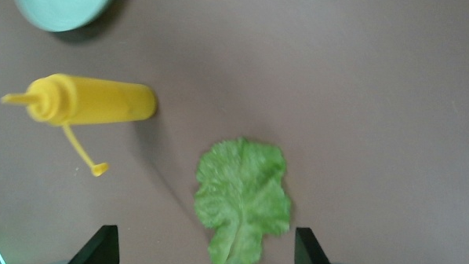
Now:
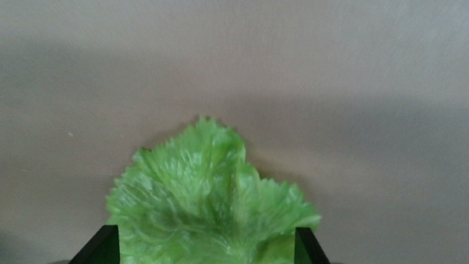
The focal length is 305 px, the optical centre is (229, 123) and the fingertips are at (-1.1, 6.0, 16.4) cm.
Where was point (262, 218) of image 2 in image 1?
[266, 203]
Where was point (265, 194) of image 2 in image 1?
[276, 194]
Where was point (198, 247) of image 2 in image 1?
[231, 194]
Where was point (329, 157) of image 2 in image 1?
[313, 204]
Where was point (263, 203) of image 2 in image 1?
[272, 197]
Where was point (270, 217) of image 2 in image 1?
[270, 206]
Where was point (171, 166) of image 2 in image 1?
[251, 153]
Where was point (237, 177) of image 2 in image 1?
[270, 180]
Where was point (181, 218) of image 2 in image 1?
[235, 177]
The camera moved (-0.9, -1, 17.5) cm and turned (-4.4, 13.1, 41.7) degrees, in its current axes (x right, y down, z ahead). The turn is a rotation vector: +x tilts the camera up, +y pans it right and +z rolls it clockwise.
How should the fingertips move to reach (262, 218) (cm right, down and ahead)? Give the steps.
In image 1: (266, 203)
Lens distortion: small
Corrected for the turn = (266, 203) rotated by (4.4, -13.1, -41.7) degrees = (236, 160)
Shift in y = 160 − 218 = -58 px
Pixels from centre = 160 − 123 = 37 px
Depth = (focal length × move down − pixels from centre × move ahead) ÷ shift = (305 × (-1) − 37 × 17.5) ÷ (-58) = (-305 − 647.5) ÷ (-58) = -952.5 ÷ (-58) = 16.4 cm
Right of the camera = (x − centre x) × depth ÷ focal length = (262 − 229) × 16.4 ÷ 305 = 1.8 cm
Down from the camera = (y − centre y) × depth ÷ focal length = (218 − 123) × 16.4 ÷ 305 = 5.1 cm
From the fingertips = (right, down, depth) − fingertips = (1.8, 5.1, 16.4) − (-1.1, 6.0, 16.4) = (2.9, -0.9, 0.0) cm
Between the fingers? maybe
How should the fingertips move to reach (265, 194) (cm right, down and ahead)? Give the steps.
In image 1: (276, 194)
Lens distortion: small
Corrected for the turn = (276, 194) rotated by (4.4, -13.1, -41.7) degrees = (238, 147)
Shift in y = 147 − 194 = -47 px
Pixels from centre = 147 − 123 = 24 px
Depth = (focal length × move down − pixels from centre × move ahead) ÷ shift = (305 × (-1) − 24 × 17.5) ÷ (-47) = (-305 − 420) ÷ (-47) = -725 ÷ (-47) = 15.4 cm
Right of the camera = (x − centre x) × depth ÷ focal length = (265 − 229) × 15.4 ÷ 305 = 1.8 cm
Down from the camera = (y − centre y) × depth ÷ focal length = (194 − 123) × 15.4 ÷ 305 = 3.6 cm
From the fingertips = (right, down, depth) − fingertips = (1.8, 3.6, 15.4) − (-1.1, 6.0, 16.4) = (2.9, -2.4, -1.0) cm
Between the fingers? no
